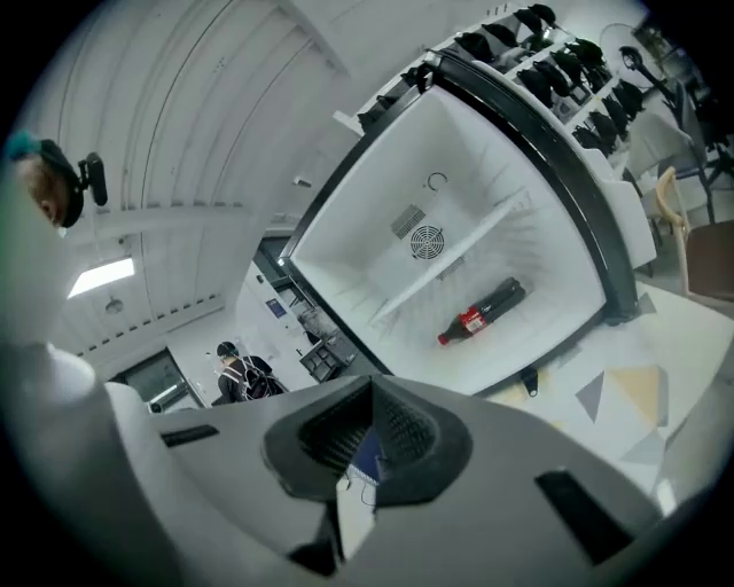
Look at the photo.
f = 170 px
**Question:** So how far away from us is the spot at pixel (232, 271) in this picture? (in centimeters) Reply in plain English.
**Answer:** The camera sees the spot at pixel (232, 271) at a depth of 217.5 centimeters.

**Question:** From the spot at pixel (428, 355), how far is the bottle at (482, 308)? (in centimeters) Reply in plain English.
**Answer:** The 3D distance between the spot at pixel (428, 355) and the bottle at (482, 308) comes to 17.8 centimeters.

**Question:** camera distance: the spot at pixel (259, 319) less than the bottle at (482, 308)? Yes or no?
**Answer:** No

